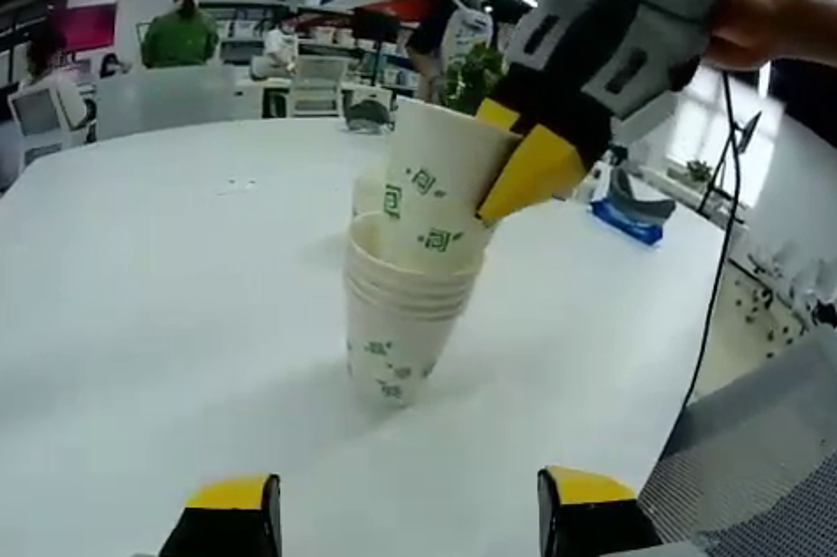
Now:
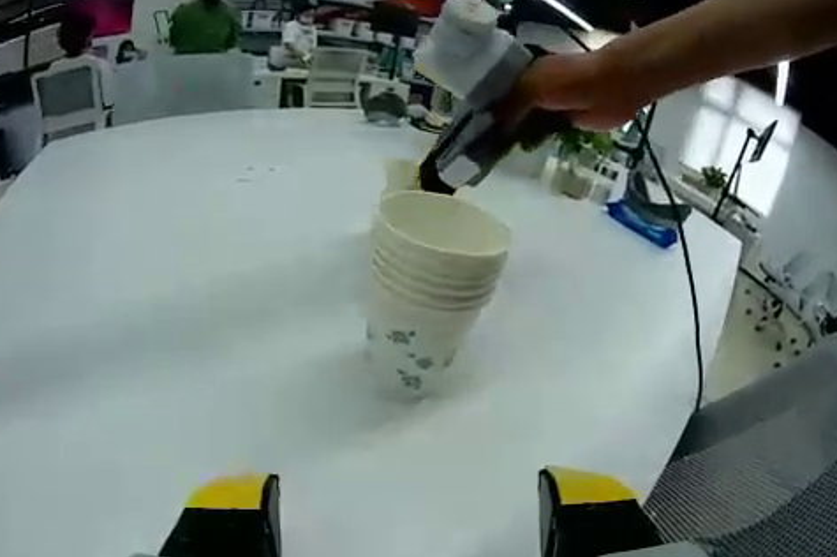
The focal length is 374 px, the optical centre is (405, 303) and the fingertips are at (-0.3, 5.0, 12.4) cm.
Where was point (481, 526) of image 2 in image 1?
[479, 532]
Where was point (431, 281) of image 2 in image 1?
[406, 294]
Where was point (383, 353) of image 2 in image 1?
[362, 364]
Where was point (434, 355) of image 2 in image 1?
[412, 365]
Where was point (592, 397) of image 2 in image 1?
[581, 398]
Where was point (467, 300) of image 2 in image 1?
[443, 310]
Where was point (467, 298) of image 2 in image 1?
[443, 308]
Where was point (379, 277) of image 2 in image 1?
[355, 291]
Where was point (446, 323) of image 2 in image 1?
[423, 333]
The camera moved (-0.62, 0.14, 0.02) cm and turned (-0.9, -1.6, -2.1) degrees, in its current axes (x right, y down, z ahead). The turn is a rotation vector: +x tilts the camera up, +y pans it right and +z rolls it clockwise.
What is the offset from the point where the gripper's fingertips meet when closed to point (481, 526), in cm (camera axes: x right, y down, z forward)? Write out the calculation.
In image 1: (479, 532)
Lens distortion: too large to triangulate
Estimated depth ≈ 17.5 cm
Right of the camera ≈ 4.2 cm
Down from the camera ≈ 12.2 cm
Offset = (right, down, depth) - fingertips = (4.2, 12.2, 17.5) - (-0.3, 5.0, 12.4) = (4.5, 7.2, 5.1) cm
Would the fingertips close on that exact spot? no
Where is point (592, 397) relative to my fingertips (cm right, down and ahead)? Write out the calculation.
In image 1: (581, 398)
Lens distortion: too large to triangulate
Estimated depth ≈ 27.1 cm
Right of the camera ≈ 15.3 cm
Down from the camera ≈ 7.7 cm
Offset = (right, down, depth) - fingertips = (15.3, 7.7, 27.1) - (-0.3, 5.0, 12.4) = (15.6, 2.7, 14.7) cm
Would the fingertips close on that exact spot? no
